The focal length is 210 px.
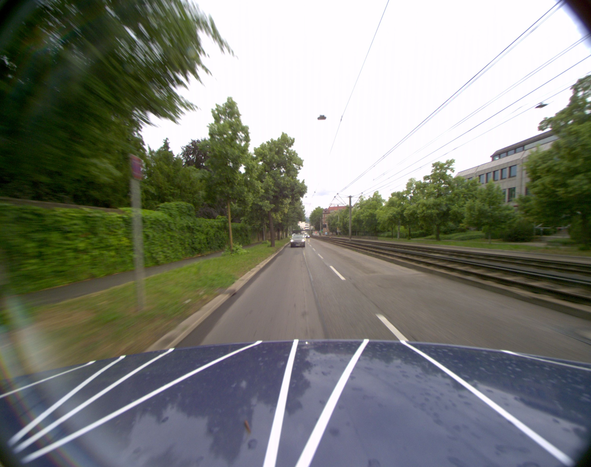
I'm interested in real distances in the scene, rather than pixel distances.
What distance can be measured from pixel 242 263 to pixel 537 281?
10.8 metres

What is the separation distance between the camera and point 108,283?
7.25 m

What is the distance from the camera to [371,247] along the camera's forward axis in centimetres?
2050

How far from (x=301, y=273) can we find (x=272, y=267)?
87.1 inches

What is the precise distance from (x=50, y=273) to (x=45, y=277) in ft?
1.22

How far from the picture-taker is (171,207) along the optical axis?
39.5 ft

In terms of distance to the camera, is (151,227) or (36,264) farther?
(151,227)

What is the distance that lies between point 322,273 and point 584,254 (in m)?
19.3

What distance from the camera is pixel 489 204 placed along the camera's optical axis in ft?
73.1

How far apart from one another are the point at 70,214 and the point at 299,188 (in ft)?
43.3

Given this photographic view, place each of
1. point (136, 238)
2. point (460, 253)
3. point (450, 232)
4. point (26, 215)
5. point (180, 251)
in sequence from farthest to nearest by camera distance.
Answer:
point (450, 232) > point (460, 253) > point (180, 251) > point (136, 238) > point (26, 215)

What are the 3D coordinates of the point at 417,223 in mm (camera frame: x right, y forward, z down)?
(22497, 38739, -2281)

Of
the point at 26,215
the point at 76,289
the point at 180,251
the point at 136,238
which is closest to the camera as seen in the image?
the point at 26,215

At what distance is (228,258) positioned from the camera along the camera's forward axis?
496 inches

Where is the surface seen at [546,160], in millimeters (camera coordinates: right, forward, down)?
(21089, 17527, -6353)

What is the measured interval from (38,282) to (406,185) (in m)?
44.0

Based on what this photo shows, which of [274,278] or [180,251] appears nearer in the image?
[274,278]

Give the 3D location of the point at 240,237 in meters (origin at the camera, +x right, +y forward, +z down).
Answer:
(-6.94, 25.76, 0.25)

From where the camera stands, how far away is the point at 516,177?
30.2 metres

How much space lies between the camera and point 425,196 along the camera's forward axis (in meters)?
31.2

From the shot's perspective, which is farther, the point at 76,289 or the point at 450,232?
the point at 450,232

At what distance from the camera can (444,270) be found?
7889 millimetres

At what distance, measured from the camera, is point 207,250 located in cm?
1643
